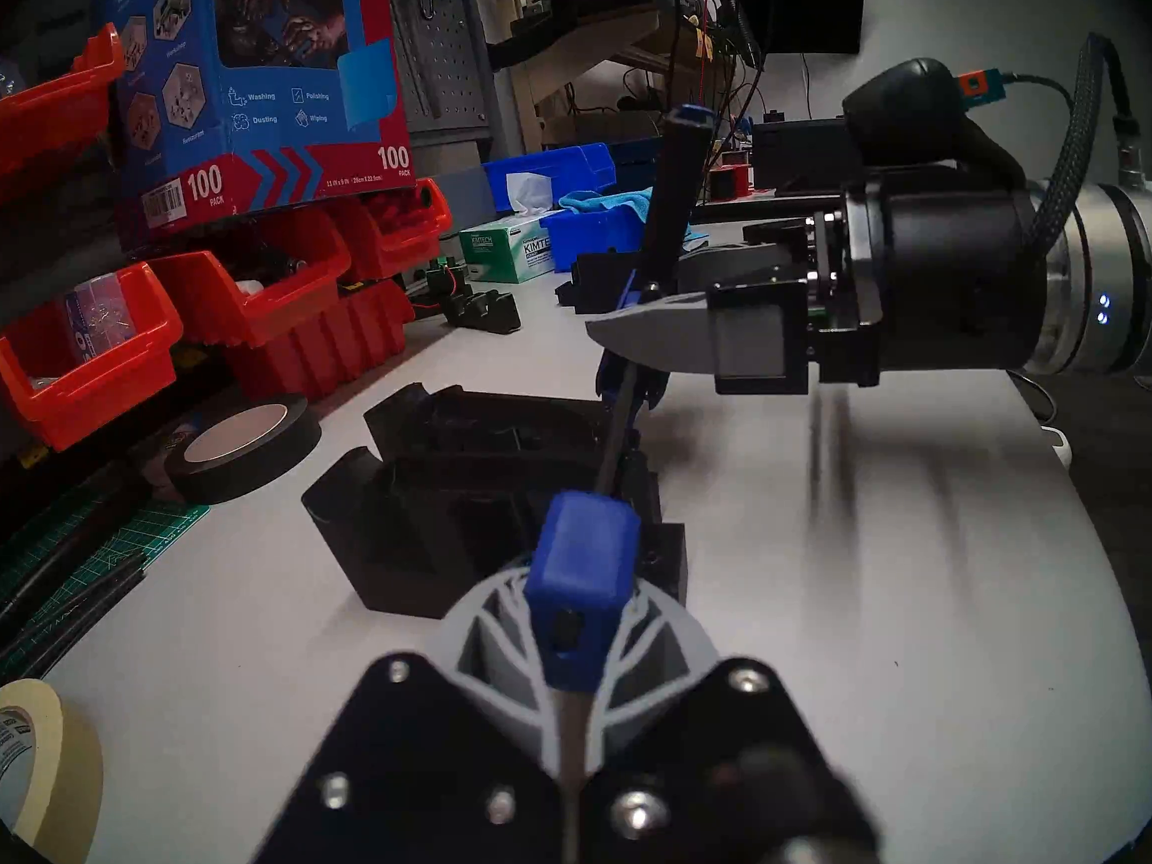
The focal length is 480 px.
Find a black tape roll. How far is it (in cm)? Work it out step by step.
Pixel: (246, 449)
Edges: (178, 490), (311, 410)
Size in pixels = sqrt((311 - 178)^2 + (490 - 410)^2) = 155 px
Real size: about 10.3 cm
Distance = focal length * real size / size in pixels = 480 * 10.3 / 155 = 31.9 cm
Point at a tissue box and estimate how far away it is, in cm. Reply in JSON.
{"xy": [508, 250], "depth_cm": 63.8}
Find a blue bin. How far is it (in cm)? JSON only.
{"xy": [614, 229], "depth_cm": 60.4}
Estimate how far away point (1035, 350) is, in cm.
14.4
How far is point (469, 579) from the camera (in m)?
0.168
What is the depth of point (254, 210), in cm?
26.9
